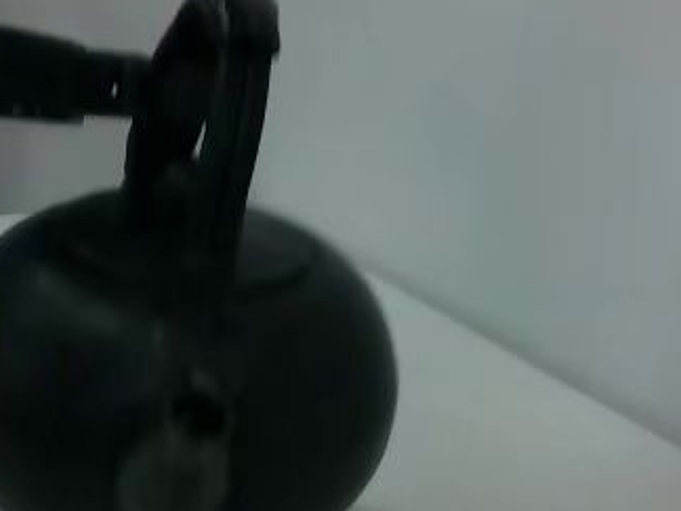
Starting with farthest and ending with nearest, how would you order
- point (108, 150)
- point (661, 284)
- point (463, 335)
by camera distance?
1. point (108, 150)
2. point (463, 335)
3. point (661, 284)

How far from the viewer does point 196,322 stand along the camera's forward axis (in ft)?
1.040

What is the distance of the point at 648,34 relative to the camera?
1.735ft

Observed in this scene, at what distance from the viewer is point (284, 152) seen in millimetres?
782

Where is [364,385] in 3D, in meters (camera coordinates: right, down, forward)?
(0.007, 0.035, 0.344)

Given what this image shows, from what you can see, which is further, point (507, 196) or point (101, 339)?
point (507, 196)

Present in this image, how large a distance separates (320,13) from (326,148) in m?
0.076

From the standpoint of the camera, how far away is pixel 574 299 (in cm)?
58.9

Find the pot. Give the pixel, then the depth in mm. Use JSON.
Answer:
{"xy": [171, 392], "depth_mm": 306}

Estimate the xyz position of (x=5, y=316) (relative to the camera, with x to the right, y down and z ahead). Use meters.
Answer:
(-0.087, 0.016, 0.326)

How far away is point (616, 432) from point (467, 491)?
0.093 metres

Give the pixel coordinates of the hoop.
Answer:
(204,89)

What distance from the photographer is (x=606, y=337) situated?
0.575 metres

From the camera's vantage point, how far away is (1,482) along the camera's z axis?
1.059 ft

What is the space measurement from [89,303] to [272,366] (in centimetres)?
4.9

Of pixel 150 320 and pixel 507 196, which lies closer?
pixel 150 320

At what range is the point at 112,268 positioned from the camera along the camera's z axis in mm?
329

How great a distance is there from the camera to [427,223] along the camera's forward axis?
2.208 ft

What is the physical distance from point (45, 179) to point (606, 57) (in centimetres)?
61.9
